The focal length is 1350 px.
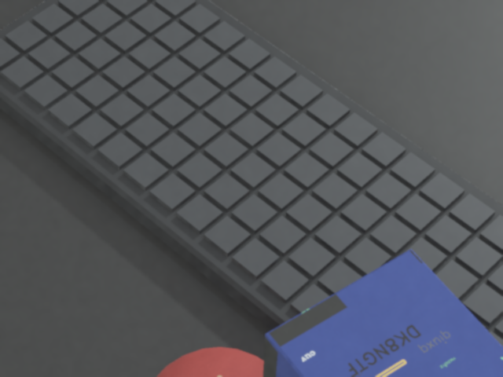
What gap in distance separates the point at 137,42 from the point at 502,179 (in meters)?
0.21

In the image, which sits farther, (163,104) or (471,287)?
(163,104)

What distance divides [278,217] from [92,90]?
0.411 feet

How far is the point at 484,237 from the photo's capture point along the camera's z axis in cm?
65.8

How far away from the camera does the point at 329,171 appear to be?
68.4 cm

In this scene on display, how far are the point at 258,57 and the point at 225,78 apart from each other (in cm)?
2.4

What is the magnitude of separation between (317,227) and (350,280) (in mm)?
36

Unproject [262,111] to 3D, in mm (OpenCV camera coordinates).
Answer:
(6, -40, 704)

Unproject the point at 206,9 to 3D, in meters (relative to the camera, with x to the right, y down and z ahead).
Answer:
(-0.025, -0.099, 0.749)

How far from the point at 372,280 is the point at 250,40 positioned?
299 millimetres

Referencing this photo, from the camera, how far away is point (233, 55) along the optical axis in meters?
0.73

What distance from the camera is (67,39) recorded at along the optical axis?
2.403 feet

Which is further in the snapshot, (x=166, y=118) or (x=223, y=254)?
(x=166, y=118)

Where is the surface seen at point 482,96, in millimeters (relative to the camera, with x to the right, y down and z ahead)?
(126, -50, 737)

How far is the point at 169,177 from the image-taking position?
2.214ft

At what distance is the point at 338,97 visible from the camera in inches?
28.15

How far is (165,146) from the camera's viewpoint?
0.69 meters

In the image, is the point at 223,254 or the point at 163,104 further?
the point at 163,104

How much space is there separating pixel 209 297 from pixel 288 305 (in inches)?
1.64

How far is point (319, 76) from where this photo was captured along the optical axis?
0.74 m

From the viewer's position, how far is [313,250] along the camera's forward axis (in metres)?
0.65
